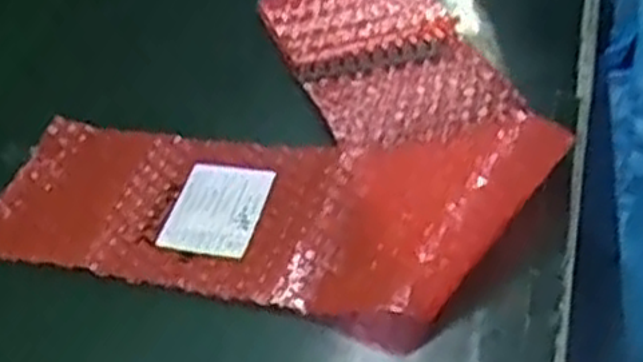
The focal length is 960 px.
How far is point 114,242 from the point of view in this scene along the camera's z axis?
1.713 feet

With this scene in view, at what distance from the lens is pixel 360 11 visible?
0.685m

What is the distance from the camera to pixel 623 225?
77.8 cm

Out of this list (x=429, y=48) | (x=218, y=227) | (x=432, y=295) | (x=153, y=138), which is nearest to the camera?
(x=432, y=295)

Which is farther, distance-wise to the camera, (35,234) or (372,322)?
(35,234)

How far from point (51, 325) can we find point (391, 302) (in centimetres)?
17.3

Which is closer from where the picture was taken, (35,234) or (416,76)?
(35,234)

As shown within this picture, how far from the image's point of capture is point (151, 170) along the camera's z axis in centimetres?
56.9

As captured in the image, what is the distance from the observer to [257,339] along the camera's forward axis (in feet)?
1.543

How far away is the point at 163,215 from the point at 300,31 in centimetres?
19.4

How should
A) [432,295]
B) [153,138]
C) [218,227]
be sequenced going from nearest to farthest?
[432,295] → [218,227] → [153,138]

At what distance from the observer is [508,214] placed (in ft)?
1.633

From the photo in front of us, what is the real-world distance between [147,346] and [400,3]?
0.327 m

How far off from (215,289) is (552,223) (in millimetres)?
191

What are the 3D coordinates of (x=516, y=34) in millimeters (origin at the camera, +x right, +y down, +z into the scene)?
(148, -111, 744)

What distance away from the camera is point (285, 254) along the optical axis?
0.510 metres

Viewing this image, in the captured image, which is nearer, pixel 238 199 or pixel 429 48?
pixel 238 199

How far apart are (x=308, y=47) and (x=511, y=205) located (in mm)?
219

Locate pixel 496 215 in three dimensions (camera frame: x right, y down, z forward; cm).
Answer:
(8.9, 1.8, 49.6)

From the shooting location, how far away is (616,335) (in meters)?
0.832

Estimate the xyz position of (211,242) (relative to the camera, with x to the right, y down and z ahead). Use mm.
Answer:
(-60, 34, 524)

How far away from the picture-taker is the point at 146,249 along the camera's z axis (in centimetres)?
52.0

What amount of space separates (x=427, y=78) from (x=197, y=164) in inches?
6.35
